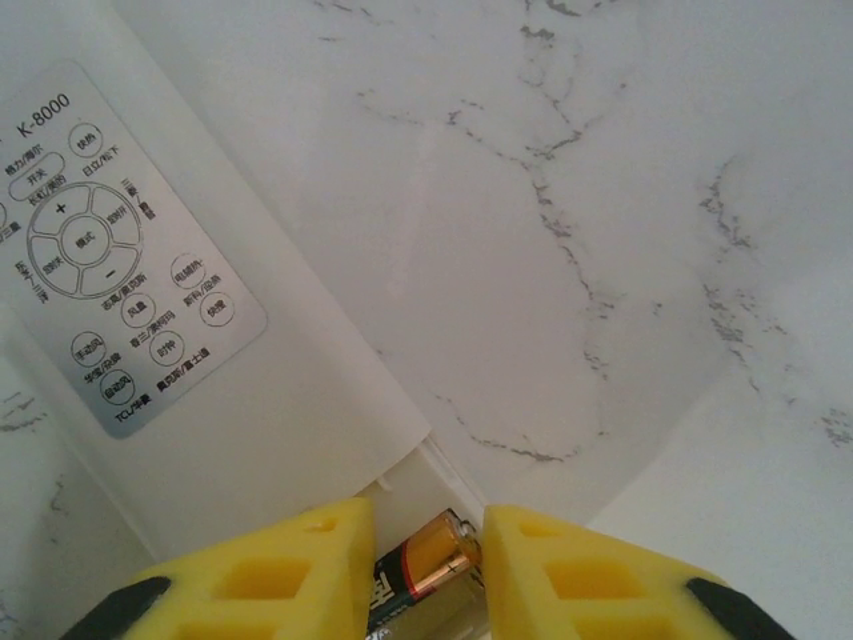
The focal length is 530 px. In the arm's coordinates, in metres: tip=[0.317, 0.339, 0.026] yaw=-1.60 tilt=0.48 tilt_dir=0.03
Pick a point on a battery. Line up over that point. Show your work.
Battery: pixel (416, 567)
Going straight down, the gripper lands at: (429, 527)
Offset right in the image ≈ -0.003 m
Offset up in the image ≈ -0.006 m
Image right, in the arm's axes = (cos(yaw), sin(yaw)) = (cos(-1.60), sin(-1.60)) = (-0.029, -1.000)
Image up, in the arm's axes = (-sin(yaw), cos(yaw)) = (1.000, -0.029)
Move = offset right × image right + offset up × image up = -0.003 × (-0.029, -1.000) + (-0.006) × (1.000, -0.029) = (-0.006, 0.003) m
Goal = tip + move = (0.317, 0.339) + (-0.006, 0.003) = (0.311, 0.342) m
Length of the move = √((-0.006)² + 0.003²) = 0.007 m
Lined up to begin with (within 0.02 m)? 0.007 < 0.02, so yes
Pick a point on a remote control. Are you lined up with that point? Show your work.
Remote control: pixel (295, 442)
Going straight down, the gripper lands at: (429, 527)
Offset right in the image ≈ -0.024 m
Offset up in the image ≈ 0.015 m
Image right, in the arm's axes = (cos(yaw), sin(yaw)) = (cos(-1.60), sin(-1.60)) = (-0.029, -1.000)
Image up, in the arm's axes = (-sin(yaw), cos(yaw)) = (1.000, -0.029)
Move = offset right × image right + offset up × image up = -0.024 × (-0.029, -1.000) + 0.015 × (1.000, -0.029) = (0.016, 0.024) m
Goal = tip + move = (0.317, 0.339) + (0.016, 0.024) = (0.333, 0.363) m
Length of the move = √(0.016² + 0.024²) = 0.029 m
Lined up (within 0.02 m)? 0.029 ≥ 0.02, so no
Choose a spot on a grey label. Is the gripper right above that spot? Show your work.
Grey label: pixel (127, 255)
Going straight down, the gripper lands at: (429, 527)
Offset right in the image ≈ -0.056 m
Offset up in the image ≈ 0.049 m
Image right, in the arm's axes = (cos(yaw), sin(yaw)) = (cos(-1.60), sin(-1.60)) = (-0.029, -1.000)
Image up, in the arm's axes = (-sin(yaw), cos(yaw)) = (1.000, -0.029)
Move = offset right × image right + offset up × image up = -0.056 × (-0.029, -1.000) + 0.049 × (1.000, -0.029) = (0.051, 0.055) m
Goal = tip + move = (0.317, 0.339) + (0.051, 0.055) = (0.368, 0.394) m
Length of the move = √(0.051² + 0.055²) = 0.075 m
Lined up (within 0.02 m)? 0.075 ≥ 0.02, so no
